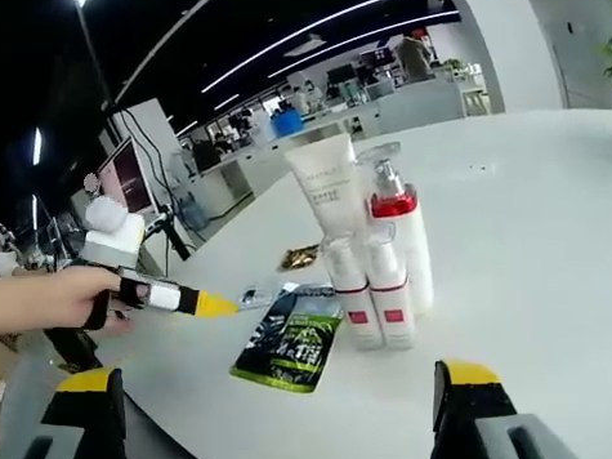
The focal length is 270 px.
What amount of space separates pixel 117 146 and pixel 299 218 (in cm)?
56.9

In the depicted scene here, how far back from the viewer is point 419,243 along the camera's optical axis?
0.21 metres

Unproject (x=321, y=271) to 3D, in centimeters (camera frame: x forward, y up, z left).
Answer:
(39.3, -6.1, -2.3)

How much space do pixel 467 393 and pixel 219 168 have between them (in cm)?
382.7

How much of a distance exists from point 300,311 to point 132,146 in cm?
61.2

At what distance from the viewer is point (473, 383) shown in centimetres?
7.4

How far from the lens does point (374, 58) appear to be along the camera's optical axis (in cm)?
397.9

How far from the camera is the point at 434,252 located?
0.33 m

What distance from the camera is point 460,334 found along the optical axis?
20.9 cm

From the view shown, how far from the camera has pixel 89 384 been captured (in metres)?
0.06

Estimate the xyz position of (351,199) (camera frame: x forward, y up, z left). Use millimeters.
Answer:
(225, 25, -38)

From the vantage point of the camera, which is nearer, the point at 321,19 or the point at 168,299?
the point at 168,299

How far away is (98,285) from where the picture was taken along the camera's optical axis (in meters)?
0.21

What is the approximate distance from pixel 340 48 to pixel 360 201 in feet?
18.89

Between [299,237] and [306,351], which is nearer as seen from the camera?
[306,351]

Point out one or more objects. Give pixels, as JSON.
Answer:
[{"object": "red band", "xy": [393, 205]}]

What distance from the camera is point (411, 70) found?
9.019 feet

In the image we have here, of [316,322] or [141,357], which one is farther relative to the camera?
[141,357]
